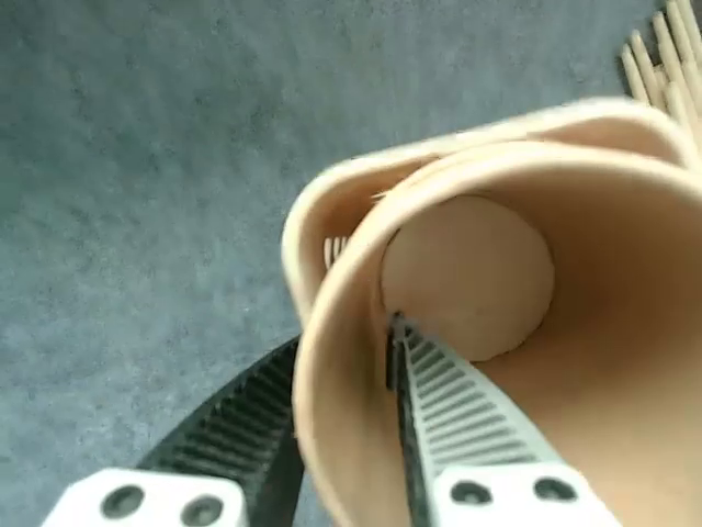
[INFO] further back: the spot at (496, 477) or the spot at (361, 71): The spot at (361, 71).
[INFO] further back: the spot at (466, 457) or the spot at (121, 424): The spot at (121, 424).
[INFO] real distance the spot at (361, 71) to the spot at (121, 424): 21.3 centimetres.
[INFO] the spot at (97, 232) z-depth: 24.8 centimetres.
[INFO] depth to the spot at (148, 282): 24.8 centimetres.
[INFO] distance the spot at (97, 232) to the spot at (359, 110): 14.3 centimetres.
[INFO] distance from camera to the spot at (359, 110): 23.8 centimetres.
